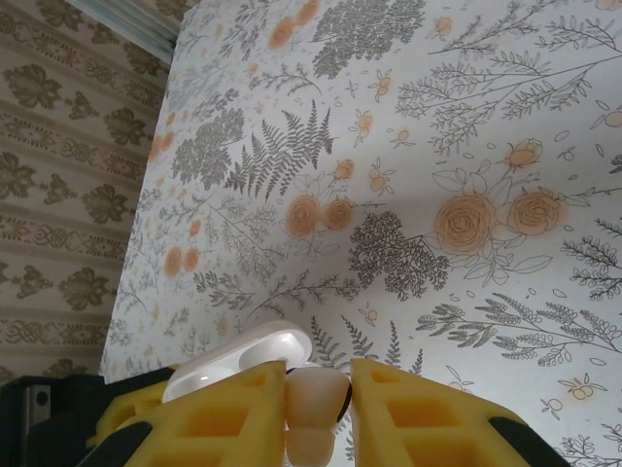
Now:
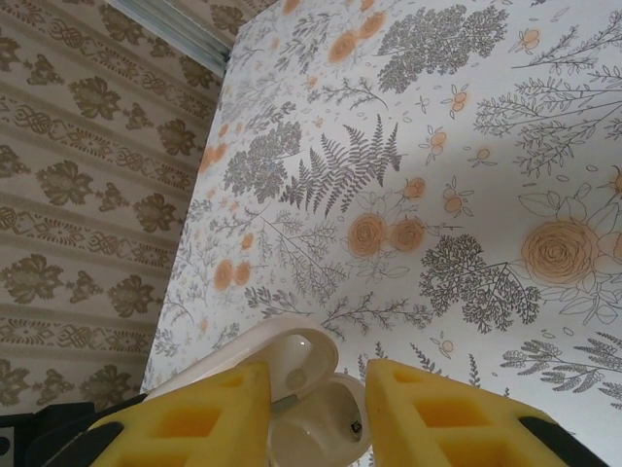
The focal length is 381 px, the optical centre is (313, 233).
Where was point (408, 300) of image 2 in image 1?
[339, 275]
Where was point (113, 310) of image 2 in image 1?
[65, 304]
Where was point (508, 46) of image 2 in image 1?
[425, 32]
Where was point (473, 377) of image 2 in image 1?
[394, 342]
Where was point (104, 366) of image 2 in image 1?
[58, 360]
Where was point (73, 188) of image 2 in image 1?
[14, 180]
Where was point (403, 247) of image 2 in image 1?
[335, 226]
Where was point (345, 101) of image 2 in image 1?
[283, 87]
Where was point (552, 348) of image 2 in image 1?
[457, 310]
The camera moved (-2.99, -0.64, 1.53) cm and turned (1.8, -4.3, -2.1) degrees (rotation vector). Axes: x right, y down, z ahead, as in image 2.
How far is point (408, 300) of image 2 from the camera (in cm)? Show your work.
Same point in image 1: (339, 275)
Lens distortion: small
Without the rotation = (339, 275) rotated by (-1.8, 4.3, 2.1) degrees = (366, 289)
Disparity in x = 366 − 408 = -42 px
Pixels from centre = 366 − 313 = 53 px
Depth = (focal length × move right − pixels from centre × move ahead) ÷ disparity = (381 × (-2.99) − 53 × 1.53) ÷ (-42) = (-1139.19 − 81.09) ÷ (-42) = -1220.28 ÷ (-42) = 29.1 cm
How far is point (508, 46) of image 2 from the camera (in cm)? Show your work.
Same point in image 1: (425, 32)
Lens distortion: small
Without the rotation = (425, 32) rotated by (-1.8, 4.3, 2.1) degrees = (462, 47)
Disparity in x = 462 − 508 = -46 px
Pixels from centre = 462 − 313 = 149 px
Depth = (focal length × move right − pixels from centre × move ahead) ÷ disparity = (381 × (-2.99) − 149 × 1.53) ÷ (-46) = (-1139.19 − 227.97) ÷ (-46) = -1367.16 ÷ (-46) = 29.7 cm
